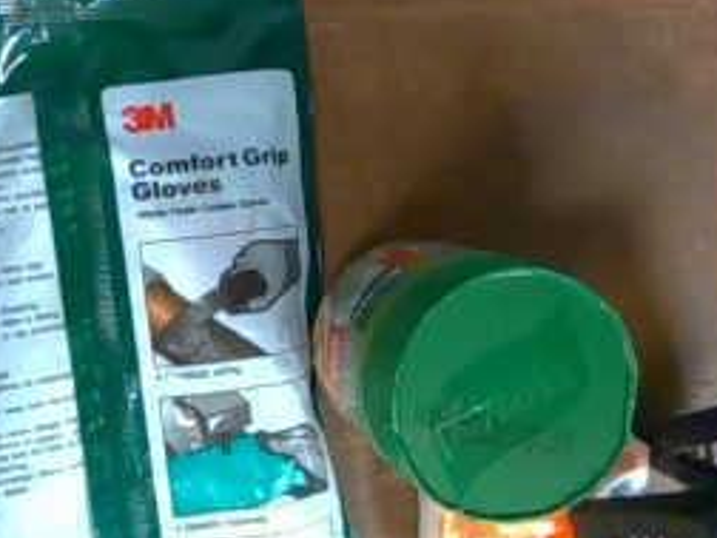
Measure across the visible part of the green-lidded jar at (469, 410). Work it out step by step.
Physical size ≈ 6.5 cm
Edge pixels: (452, 513), (495, 255)
Apparent size = √((495 − 452)² + (513 − 255)²) = 262 px
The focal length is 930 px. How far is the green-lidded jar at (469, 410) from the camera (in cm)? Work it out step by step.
Depth = focal length × physical size ÷ apparent size = 930 × 6.5 ÷ 262 = 23.1 cm
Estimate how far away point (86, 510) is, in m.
0.282
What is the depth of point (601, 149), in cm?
31.6
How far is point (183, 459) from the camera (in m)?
0.286
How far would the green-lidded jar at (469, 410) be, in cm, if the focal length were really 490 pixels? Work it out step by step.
Depth = focal length × physical size ÷ apparent size = 490 × 6.5 ÷ 262 = 12.2 cm
